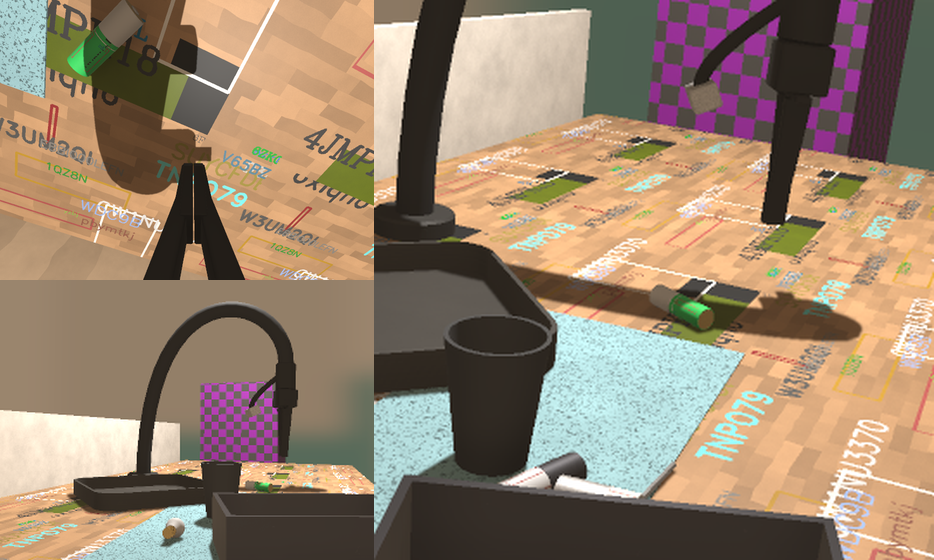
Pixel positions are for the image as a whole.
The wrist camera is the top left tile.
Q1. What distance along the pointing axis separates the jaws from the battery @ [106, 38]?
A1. 6.1 cm or so.

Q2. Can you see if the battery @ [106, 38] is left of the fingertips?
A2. yes

